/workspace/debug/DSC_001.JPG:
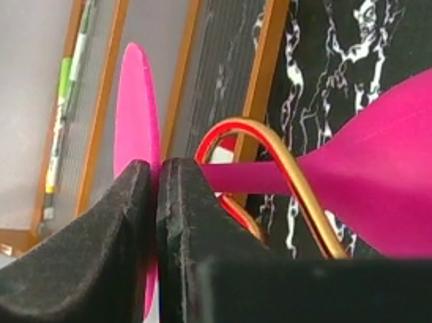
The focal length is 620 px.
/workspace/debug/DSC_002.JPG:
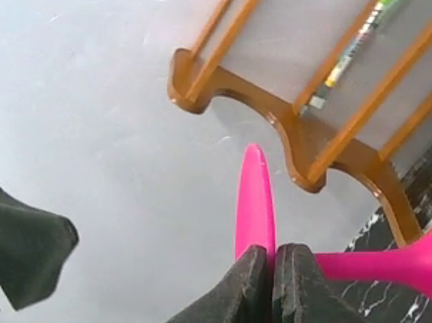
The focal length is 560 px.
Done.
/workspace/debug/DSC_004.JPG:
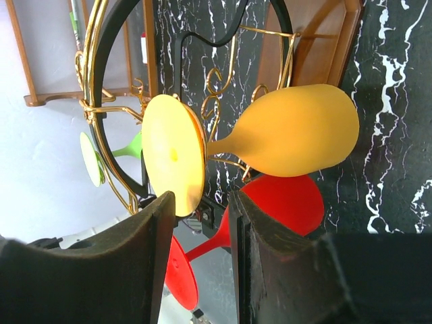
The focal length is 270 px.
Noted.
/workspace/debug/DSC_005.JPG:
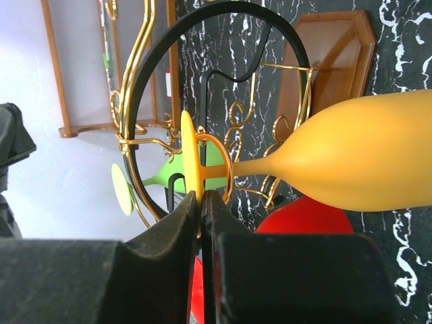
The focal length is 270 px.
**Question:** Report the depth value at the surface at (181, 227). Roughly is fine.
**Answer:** Looks like 0.09 metres.

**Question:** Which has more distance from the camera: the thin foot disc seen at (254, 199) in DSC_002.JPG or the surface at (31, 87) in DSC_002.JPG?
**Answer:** The surface at (31, 87) in DSC_002.JPG is further away.

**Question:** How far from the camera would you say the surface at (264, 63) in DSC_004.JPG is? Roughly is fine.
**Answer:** Approximately 0.41 metres.

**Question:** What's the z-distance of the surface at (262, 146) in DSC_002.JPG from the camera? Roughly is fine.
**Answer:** That's 0.70 metres.

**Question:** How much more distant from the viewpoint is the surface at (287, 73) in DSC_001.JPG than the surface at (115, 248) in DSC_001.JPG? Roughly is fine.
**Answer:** 0.48 metres.

